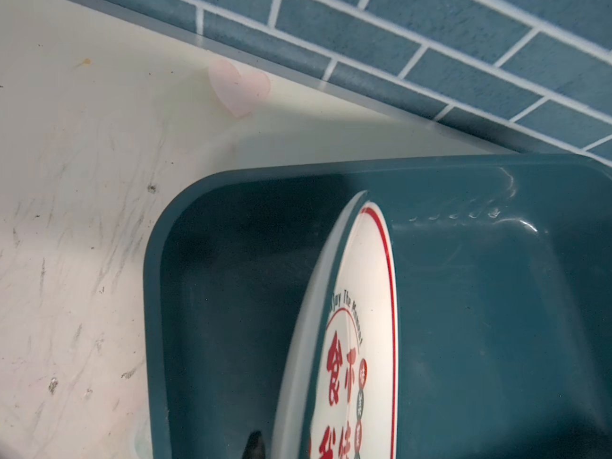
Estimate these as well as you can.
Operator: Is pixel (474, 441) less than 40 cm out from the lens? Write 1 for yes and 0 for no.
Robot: 1
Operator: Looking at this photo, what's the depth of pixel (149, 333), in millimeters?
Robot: About 133 mm.
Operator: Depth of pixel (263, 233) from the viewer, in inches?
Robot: About 8.8 in.
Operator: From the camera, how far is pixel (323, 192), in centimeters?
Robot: About 20.3 cm.
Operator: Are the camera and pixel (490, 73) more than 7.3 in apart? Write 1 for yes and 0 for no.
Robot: 1
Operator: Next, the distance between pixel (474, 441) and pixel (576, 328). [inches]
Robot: About 5.3 in.
